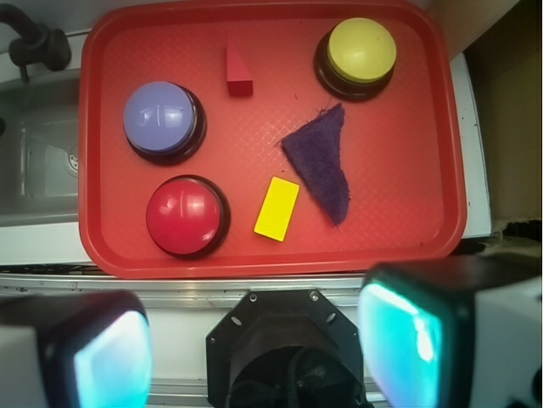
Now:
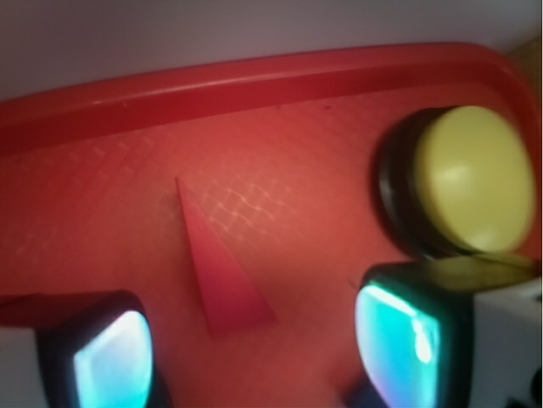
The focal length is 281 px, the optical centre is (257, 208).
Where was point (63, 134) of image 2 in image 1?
[190, 19]
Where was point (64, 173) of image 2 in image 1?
[187, 33]
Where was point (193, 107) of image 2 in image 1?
[241, 14]
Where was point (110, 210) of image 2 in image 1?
[202, 48]
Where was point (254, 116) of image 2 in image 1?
[266, 22]
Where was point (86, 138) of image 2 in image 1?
[198, 22]
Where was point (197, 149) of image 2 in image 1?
[239, 31]
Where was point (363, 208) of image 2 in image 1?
[309, 66]
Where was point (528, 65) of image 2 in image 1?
[429, 12]
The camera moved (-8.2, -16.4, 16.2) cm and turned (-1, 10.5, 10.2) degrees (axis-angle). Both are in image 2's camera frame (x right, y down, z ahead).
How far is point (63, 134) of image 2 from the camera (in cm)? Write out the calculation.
Match in image 1: (190, 19)
Lens distortion: too large to triangulate
Depth by eye ≈ 11.7 cm
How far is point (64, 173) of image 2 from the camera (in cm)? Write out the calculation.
Match in image 1: (187, 33)
Lens distortion: too large to triangulate
Depth by eye ≈ 11.8 cm
